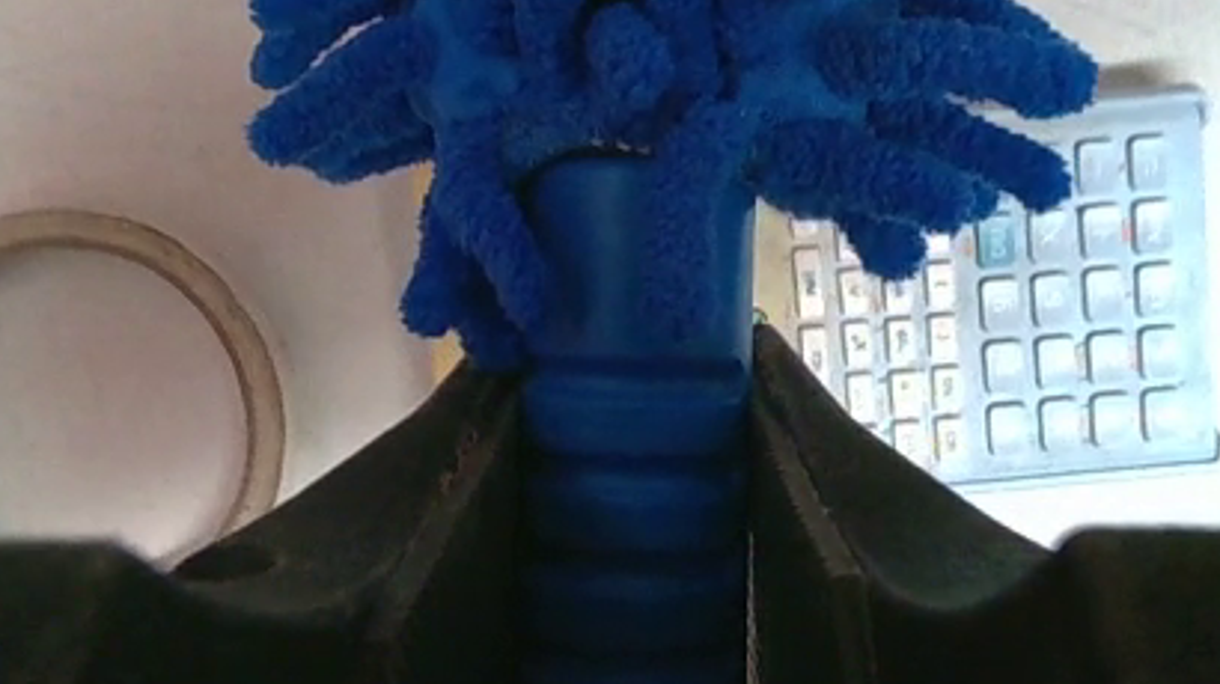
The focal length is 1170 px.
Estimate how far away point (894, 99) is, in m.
0.114
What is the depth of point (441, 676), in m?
0.073
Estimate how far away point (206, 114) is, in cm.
24.9
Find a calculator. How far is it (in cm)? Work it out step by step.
Pixel: (1039, 355)
Edges: (796, 312), (1205, 276)
Apparent size = √((1205 − 796)² + (312 − 276)²) = 411 px
True size ≈ 8.4 cm
Depth = focal length × true size / apparent size = 1170 × 8.4 / 411 = 23.9 cm
